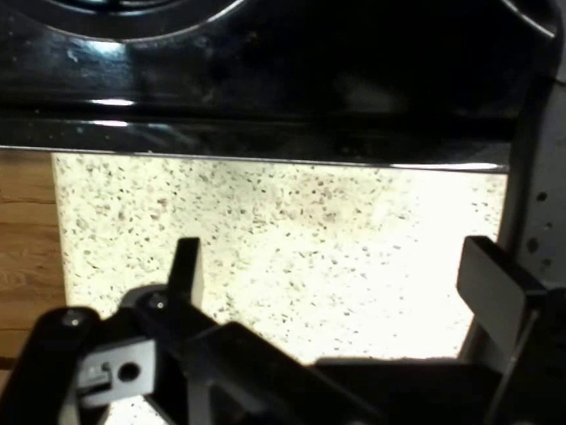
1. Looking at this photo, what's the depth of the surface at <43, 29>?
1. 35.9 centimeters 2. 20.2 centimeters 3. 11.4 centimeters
2. 20.2 centimeters
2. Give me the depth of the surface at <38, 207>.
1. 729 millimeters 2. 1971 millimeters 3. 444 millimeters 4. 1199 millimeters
4. 1199 millimeters
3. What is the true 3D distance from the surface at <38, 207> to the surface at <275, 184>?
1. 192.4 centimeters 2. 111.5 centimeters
2. 111.5 centimeters
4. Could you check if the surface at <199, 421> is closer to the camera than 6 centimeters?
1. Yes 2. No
2. No
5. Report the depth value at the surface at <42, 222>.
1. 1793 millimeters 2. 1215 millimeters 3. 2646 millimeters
2. 1215 millimeters
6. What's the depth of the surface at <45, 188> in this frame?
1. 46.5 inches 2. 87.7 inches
1. 46.5 inches
